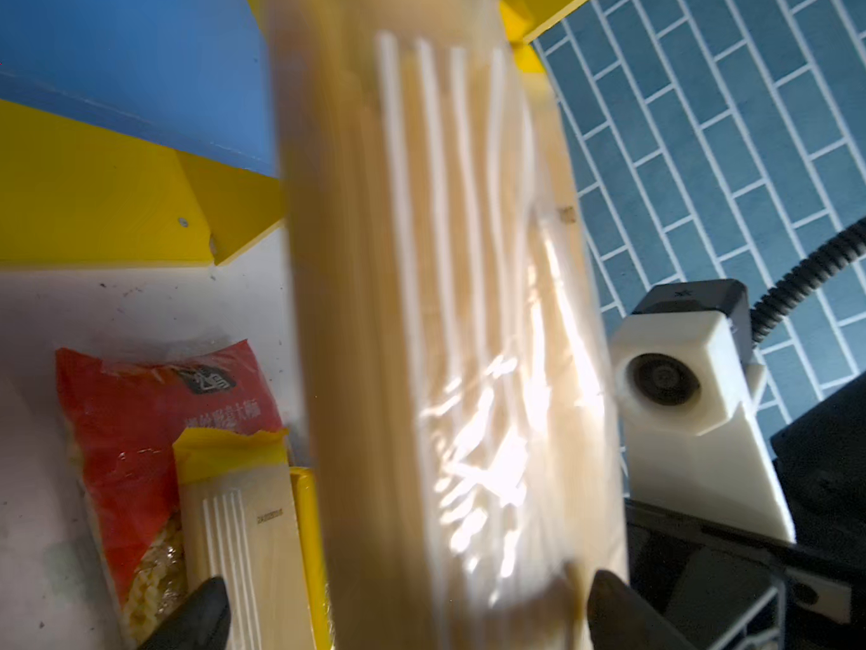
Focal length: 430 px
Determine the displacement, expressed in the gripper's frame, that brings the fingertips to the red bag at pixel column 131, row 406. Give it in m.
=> Move 0.15m left, 0.05m down and 0.14m forward.
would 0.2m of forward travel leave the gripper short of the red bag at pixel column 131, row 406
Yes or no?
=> no
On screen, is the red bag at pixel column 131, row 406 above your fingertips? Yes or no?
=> Yes.
